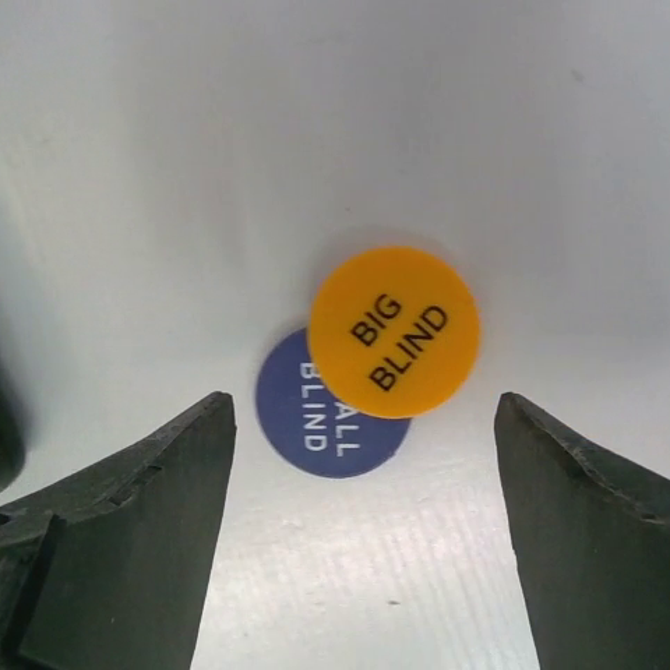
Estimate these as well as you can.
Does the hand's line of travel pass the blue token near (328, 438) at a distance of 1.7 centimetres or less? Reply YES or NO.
NO

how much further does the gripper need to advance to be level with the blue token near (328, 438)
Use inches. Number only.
0.3

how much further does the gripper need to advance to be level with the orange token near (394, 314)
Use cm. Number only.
2.9

